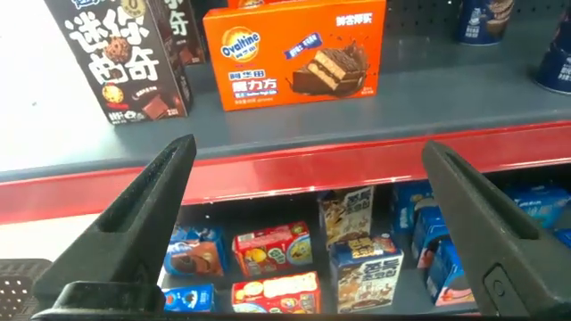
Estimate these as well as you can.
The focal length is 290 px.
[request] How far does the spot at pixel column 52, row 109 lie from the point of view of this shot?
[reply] 38.6 cm.
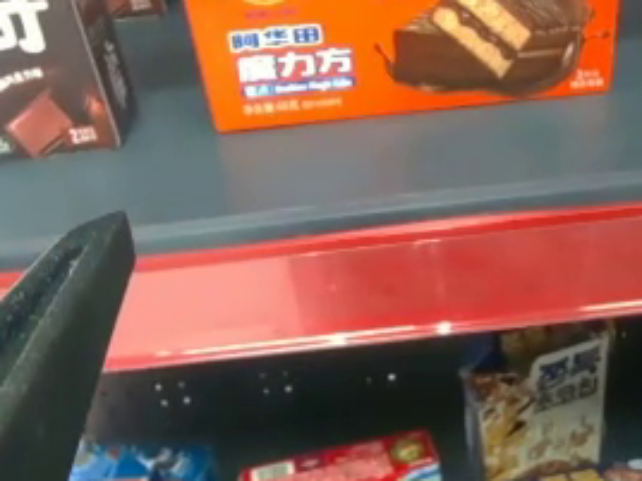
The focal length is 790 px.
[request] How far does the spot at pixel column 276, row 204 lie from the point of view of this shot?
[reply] 30.1 cm.
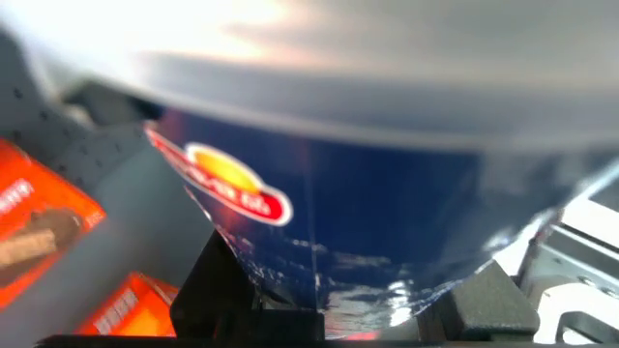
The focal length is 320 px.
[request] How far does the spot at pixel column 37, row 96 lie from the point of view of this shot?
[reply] 25.9 cm.
